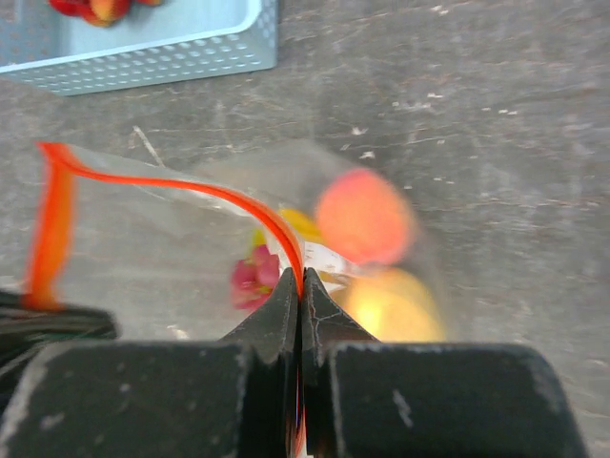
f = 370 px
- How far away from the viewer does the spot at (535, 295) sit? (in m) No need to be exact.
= 0.30
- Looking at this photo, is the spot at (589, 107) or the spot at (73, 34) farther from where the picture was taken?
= spot at (73, 34)
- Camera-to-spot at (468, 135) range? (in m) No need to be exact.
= 0.32
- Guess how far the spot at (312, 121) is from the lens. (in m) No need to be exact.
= 0.35
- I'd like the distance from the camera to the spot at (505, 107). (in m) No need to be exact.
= 0.31
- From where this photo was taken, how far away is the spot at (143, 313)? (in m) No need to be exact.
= 0.39
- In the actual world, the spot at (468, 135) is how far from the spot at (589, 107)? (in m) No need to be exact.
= 0.09
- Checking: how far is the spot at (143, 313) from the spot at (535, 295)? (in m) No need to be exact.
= 0.37
